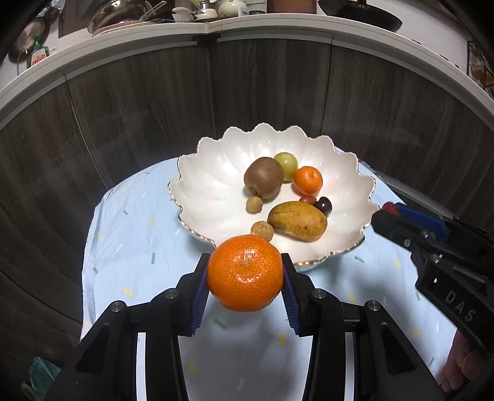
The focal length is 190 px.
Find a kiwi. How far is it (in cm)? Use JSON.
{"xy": [263, 177], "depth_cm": 25.8}
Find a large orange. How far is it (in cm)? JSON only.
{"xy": [246, 266], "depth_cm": 9.3}
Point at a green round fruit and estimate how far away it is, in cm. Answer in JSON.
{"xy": [285, 159], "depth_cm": 29.3}
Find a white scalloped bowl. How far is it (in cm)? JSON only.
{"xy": [210, 192], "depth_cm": 29.0}
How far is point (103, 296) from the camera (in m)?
0.177
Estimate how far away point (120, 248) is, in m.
0.230
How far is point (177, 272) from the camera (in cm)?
21.4
